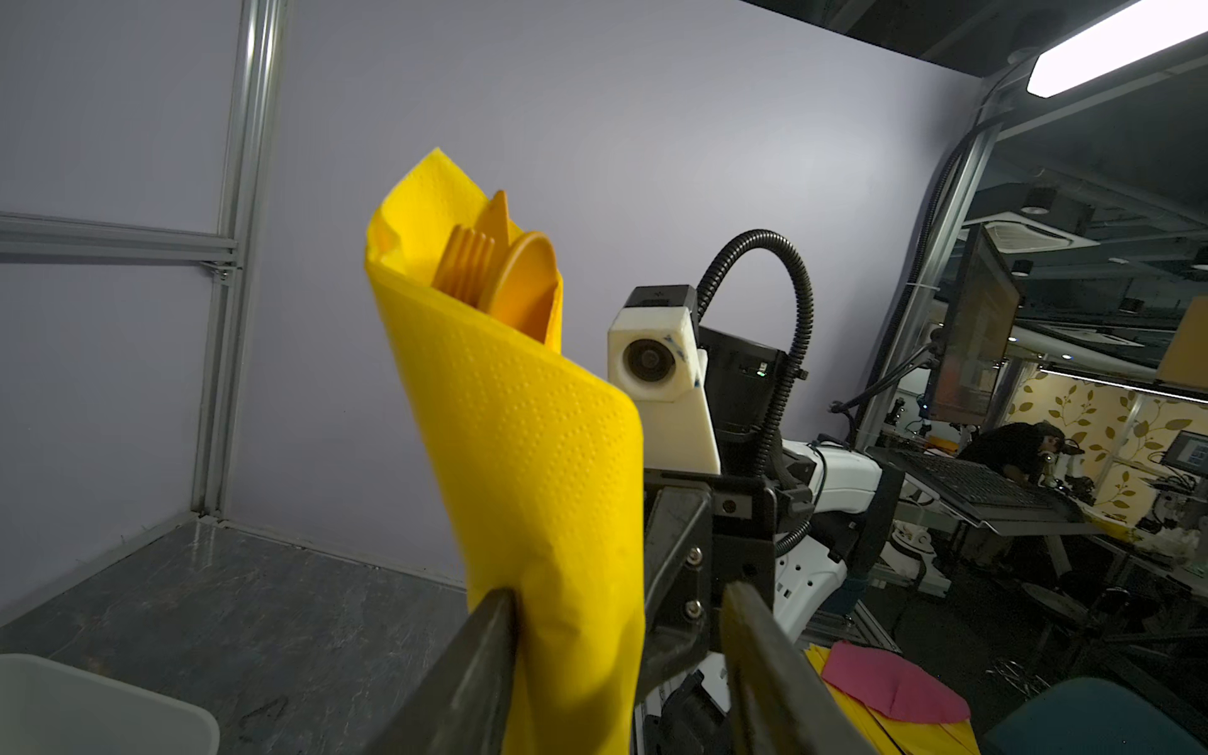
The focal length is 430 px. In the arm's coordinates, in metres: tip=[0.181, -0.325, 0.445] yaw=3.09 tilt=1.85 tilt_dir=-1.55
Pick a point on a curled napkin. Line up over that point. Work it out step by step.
Curled napkin: pixel (530, 431)
Going straight down, the gripper lands at: (608, 617)
Error right in the picture ≈ -0.024 m
Error up in the picture ≈ -0.009 m (measured in the arm's xy plane; from this camera angle, the point appears above the landing spot)
Picture right, in the arm's axes = (cos(yaw), sin(yaw)) = (cos(3.09), sin(3.09)) = (-0.999, 0.052)
Picture up, in the arm's axes = (-sin(yaw), cos(yaw)) = (-0.052, -0.999)
Move = error right × picture right + error up × picture up = -0.024 × (-0.999, 0.052) + (-0.009) × (-0.052, -0.999) = (0.024, 0.008) m
Goal = tip + move = (0.181, -0.325) + (0.024, 0.008) = (0.205, -0.317) m
Distance to move = √(0.024² + 0.008²) = 0.025 m
Lined up already (within 0.02 m)? 0.025 ≥ 0.02, so no
